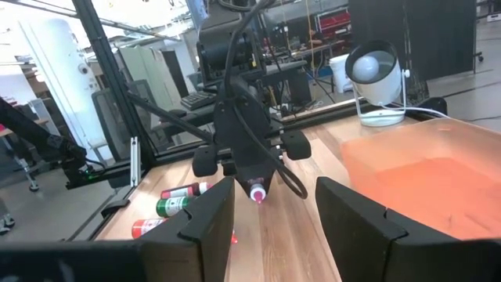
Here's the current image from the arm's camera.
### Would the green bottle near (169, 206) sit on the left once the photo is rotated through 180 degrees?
No.

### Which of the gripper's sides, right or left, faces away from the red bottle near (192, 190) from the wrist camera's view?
Right.

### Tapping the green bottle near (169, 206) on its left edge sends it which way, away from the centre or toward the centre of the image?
Toward the centre.

